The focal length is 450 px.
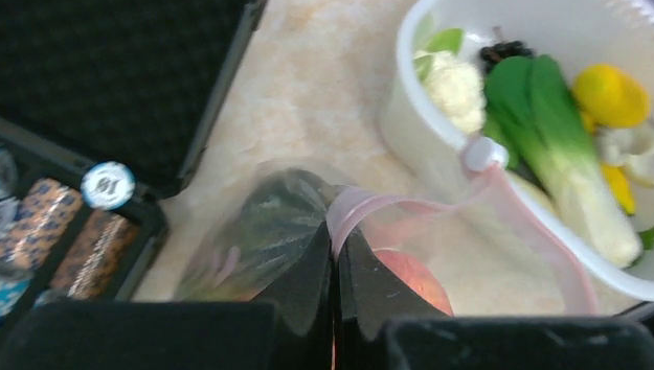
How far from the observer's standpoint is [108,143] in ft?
1.313

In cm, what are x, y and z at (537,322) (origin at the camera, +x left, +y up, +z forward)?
(-1.6, -1.0, 3.4)

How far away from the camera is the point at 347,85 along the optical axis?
1.719ft

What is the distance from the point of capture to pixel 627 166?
51.5 centimetres

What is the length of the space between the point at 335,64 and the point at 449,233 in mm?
235

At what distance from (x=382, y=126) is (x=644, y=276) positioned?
0.286 m

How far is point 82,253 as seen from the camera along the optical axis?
36.0 centimetres

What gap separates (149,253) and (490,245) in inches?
13.99

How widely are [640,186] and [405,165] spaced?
11.06 inches

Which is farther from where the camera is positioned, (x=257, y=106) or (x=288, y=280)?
(x=257, y=106)

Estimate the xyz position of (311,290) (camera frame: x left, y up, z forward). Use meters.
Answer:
(0.003, -0.020, 0.088)

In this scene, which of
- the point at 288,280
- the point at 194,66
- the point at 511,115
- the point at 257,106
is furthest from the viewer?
the point at 257,106

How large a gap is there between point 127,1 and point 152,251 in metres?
0.209

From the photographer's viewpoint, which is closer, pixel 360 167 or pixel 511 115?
pixel 511 115

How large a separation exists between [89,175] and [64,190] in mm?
23

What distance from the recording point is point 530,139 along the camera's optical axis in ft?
1.461

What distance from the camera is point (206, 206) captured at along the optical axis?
1.493 ft

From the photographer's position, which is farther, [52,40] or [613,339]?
[52,40]

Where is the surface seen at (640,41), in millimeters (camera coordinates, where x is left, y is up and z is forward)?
(-333, 153, 461)

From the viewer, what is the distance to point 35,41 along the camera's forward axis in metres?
0.379

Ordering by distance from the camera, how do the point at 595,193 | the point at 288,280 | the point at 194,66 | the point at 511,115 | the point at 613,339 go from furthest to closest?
the point at 511,115
the point at 595,193
the point at 194,66
the point at 288,280
the point at 613,339

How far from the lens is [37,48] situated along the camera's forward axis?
0.381 m

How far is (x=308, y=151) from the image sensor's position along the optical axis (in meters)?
0.493
